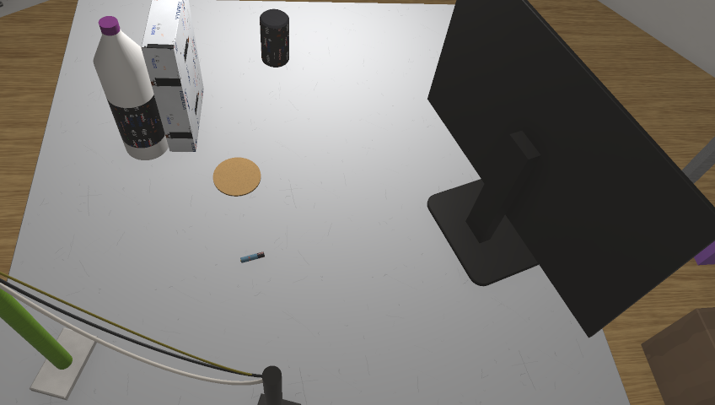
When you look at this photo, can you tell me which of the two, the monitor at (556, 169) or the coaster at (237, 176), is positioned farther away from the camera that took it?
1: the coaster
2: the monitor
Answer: 1
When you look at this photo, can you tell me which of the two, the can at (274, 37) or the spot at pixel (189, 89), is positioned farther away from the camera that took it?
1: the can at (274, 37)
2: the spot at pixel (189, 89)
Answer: 1
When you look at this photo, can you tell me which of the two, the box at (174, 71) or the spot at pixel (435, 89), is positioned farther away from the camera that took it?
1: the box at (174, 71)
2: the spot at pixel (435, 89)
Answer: 2
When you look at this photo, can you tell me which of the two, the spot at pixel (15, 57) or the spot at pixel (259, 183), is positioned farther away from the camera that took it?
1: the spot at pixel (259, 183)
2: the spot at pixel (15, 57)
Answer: 2
